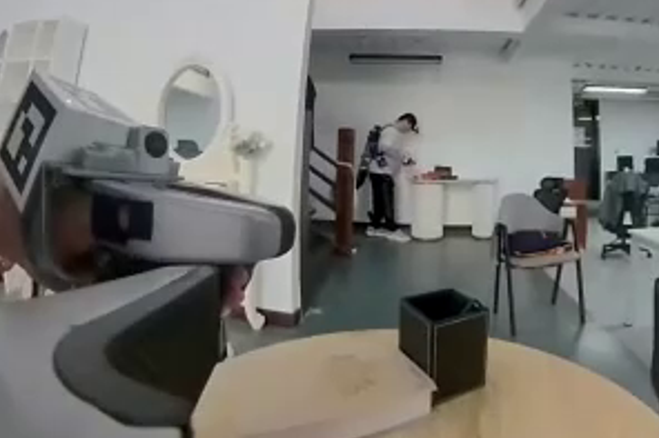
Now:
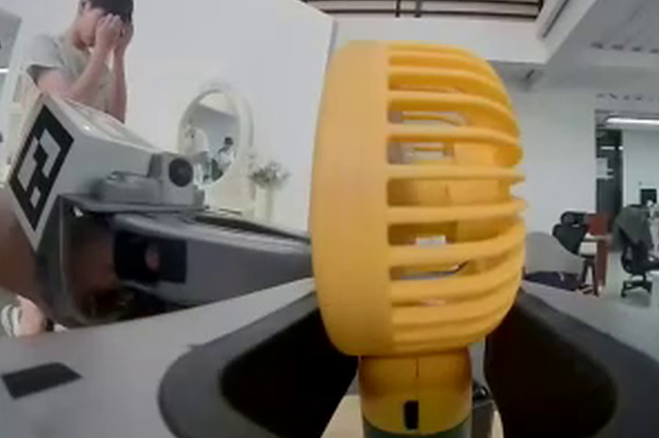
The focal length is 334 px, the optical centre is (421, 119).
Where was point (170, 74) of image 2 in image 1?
[144, 54]
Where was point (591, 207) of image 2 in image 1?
[569, 174]
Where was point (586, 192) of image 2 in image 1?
[565, 159]
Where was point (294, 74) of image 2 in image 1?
[273, 46]
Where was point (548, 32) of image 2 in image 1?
[524, 1]
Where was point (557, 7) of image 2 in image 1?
out of view
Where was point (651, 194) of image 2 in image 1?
[627, 161]
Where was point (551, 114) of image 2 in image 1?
[528, 83]
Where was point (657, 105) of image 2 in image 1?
[633, 74]
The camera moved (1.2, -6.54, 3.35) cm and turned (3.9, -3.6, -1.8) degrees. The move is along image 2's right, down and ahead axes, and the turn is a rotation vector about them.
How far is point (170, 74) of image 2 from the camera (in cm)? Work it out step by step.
In image 1: (144, 54)
Lens distortion: too large to triangulate
Depth by eye: about 200.7 cm
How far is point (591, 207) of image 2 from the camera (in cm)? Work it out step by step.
In image 1: (569, 174)
Lens distortion: too large to triangulate
Depth by eye: about 426.5 cm
